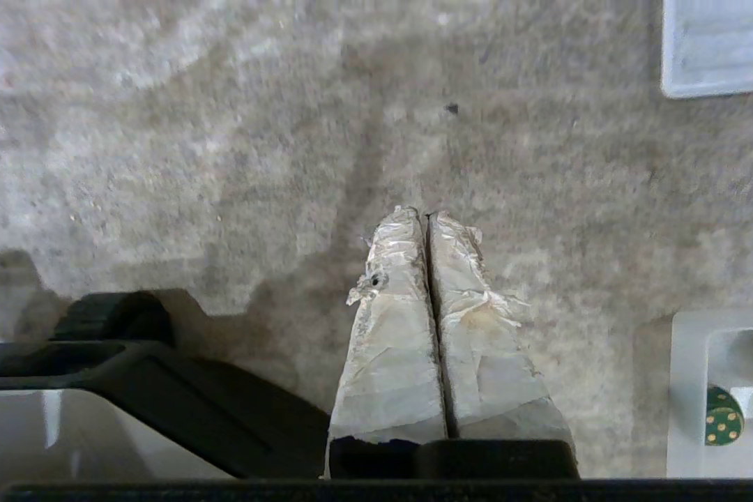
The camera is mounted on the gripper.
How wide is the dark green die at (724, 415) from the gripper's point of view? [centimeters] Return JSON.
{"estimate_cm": 3.8}
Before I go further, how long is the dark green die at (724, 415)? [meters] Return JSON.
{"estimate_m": 0.058}
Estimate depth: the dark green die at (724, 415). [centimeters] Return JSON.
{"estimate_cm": 46.7}
